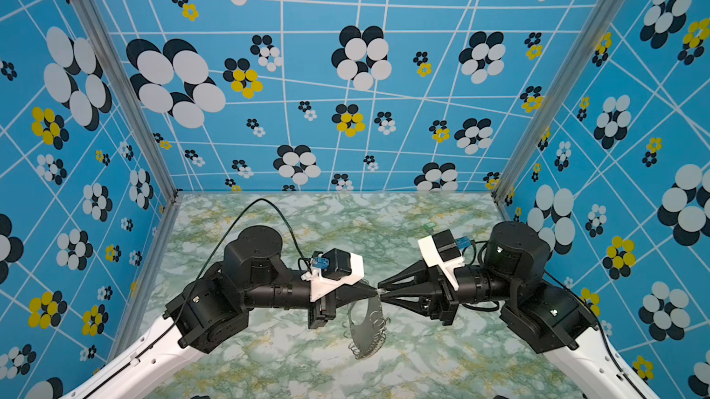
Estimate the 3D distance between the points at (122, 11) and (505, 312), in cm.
100.9
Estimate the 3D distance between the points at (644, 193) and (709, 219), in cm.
13.4
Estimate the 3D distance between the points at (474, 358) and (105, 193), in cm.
103.5
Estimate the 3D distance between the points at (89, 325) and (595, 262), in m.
1.25
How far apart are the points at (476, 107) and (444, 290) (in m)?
0.73
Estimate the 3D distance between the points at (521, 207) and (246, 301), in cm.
105.1
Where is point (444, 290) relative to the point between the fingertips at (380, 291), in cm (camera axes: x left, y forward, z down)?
-8.4, -4.1, -0.9
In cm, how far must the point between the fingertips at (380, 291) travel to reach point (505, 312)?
17.4
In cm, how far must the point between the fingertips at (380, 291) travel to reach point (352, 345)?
17.9
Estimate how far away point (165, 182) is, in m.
1.19
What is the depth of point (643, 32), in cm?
72.0
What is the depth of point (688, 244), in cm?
63.7
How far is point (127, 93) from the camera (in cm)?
93.8
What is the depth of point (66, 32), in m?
0.75
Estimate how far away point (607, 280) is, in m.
0.81
